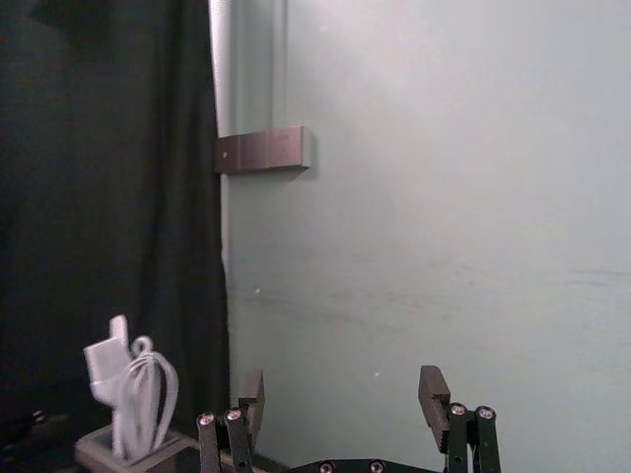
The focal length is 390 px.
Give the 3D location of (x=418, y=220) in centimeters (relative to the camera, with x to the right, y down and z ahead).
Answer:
(19.4, -3.2, 72.8)

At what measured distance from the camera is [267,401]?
3.081 ft

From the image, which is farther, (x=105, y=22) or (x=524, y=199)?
(x=105, y=22)

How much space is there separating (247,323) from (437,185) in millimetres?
558

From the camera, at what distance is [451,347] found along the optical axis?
0.708 meters

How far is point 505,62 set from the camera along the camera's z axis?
25.09 inches

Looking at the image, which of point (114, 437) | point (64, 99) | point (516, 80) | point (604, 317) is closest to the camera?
point (114, 437)

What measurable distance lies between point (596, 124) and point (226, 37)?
0.801m

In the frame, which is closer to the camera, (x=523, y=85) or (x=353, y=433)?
(x=523, y=85)

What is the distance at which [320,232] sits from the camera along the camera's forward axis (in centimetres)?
84.1

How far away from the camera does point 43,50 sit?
2.396 feet

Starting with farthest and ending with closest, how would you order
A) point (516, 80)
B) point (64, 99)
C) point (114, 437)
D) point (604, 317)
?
point (64, 99) > point (516, 80) > point (604, 317) > point (114, 437)

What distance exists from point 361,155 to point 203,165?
1.296 feet

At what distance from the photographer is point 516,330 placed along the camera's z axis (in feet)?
2.134

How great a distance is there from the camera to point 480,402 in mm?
685

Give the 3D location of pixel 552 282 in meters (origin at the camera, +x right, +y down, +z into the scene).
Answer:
(0.382, 0.073, 0.620)

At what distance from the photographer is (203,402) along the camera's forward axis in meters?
0.952

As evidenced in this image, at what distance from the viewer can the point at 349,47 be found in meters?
0.783

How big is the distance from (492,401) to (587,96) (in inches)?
20.54

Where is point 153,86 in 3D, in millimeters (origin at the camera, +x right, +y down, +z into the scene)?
(-363, -340, 867)

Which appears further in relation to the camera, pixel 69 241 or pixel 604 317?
pixel 69 241

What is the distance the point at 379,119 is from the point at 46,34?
2.148ft

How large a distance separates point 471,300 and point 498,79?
1.245 feet
